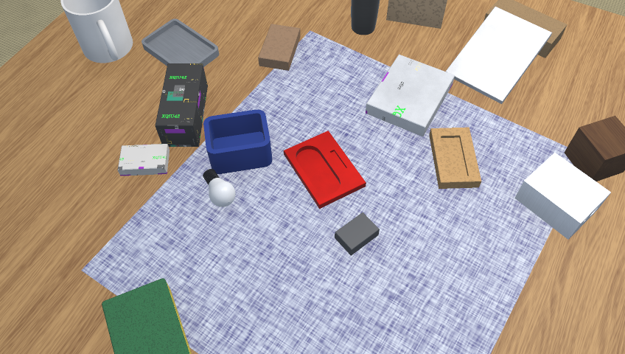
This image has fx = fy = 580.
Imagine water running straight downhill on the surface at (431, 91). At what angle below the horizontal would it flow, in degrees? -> 0
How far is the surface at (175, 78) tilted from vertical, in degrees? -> 90
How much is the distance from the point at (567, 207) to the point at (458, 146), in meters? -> 0.156
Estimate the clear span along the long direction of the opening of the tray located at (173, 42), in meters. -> 0.093
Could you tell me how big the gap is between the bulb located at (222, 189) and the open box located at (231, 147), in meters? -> 0.006
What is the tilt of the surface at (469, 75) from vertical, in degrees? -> 77
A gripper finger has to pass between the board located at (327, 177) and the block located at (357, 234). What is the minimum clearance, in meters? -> 0.037
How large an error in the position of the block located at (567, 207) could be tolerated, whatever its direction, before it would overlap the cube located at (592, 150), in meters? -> 0.023
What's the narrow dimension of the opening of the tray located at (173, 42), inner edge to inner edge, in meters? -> 0.062
